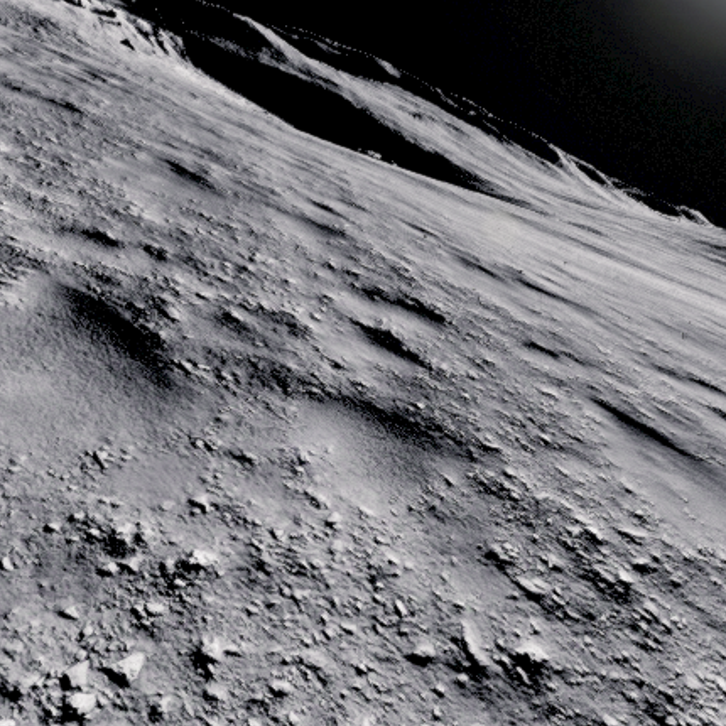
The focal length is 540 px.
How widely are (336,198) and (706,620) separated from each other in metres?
7.58

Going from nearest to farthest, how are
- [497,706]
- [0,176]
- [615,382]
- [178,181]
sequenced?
[497,706], [0,176], [615,382], [178,181]

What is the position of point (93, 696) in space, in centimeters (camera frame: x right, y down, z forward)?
(-71, 89, 162)

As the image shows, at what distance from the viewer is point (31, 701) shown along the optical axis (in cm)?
157

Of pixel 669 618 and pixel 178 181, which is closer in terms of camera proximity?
pixel 669 618

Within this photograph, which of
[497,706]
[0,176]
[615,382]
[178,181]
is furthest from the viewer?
[178,181]

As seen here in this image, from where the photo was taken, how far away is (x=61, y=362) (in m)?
2.80

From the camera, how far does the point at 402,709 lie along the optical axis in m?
1.82

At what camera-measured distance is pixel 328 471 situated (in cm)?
272

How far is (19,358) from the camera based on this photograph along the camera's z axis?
272 centimetres

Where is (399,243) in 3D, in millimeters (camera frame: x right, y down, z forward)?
(539, -1683, 7441)

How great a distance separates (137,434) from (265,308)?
1.76 meters

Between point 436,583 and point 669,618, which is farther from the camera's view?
point 669,618

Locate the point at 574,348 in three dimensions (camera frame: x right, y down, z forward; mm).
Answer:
(2429, -172, 5921)

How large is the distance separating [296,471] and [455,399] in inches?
61.4

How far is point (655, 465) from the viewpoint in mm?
3965

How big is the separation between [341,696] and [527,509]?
1541 millimetres

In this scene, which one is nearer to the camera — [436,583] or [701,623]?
[436,583]

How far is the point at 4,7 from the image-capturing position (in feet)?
163

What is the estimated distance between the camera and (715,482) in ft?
13.3

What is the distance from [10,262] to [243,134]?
9.56m

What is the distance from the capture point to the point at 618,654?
2.28 metres

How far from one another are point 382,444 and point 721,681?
1.89 meters
